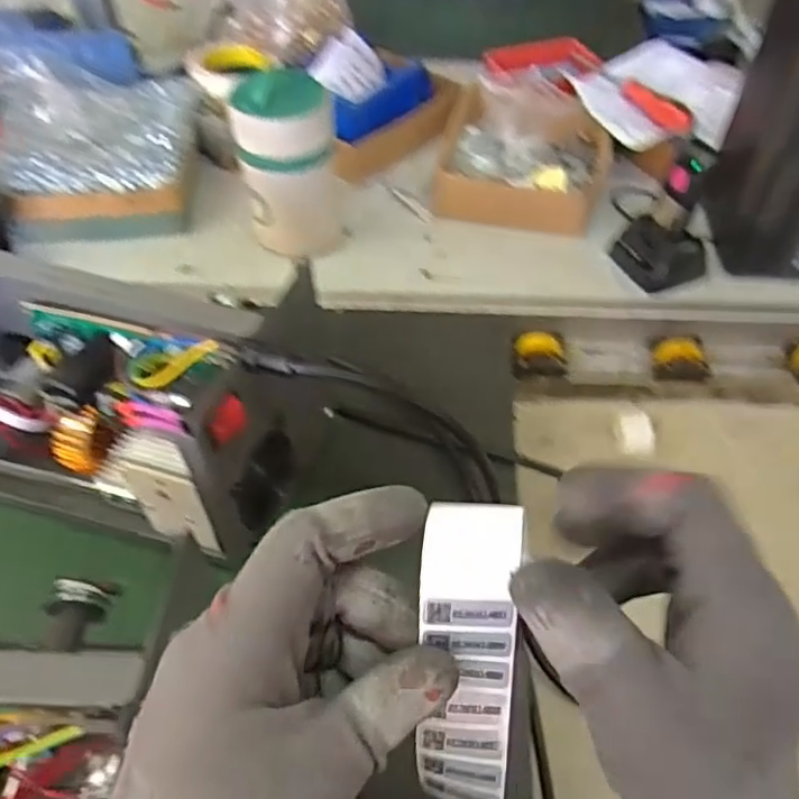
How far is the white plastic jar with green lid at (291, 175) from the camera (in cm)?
71.0
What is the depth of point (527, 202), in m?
0.82
